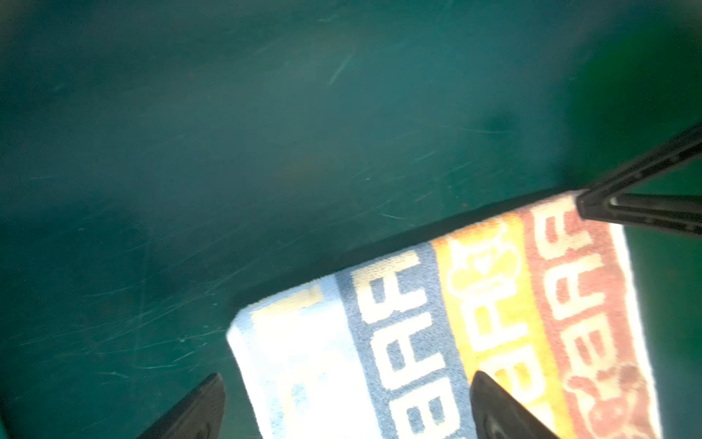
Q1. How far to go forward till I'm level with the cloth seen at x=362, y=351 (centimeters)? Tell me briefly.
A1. 3.9 cm in the pointing direction.

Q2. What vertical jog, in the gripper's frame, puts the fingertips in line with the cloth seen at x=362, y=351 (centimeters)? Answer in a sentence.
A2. It's 4.1 cm down.

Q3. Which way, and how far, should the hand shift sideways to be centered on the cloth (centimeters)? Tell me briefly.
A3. Should be 1.0 cm right.

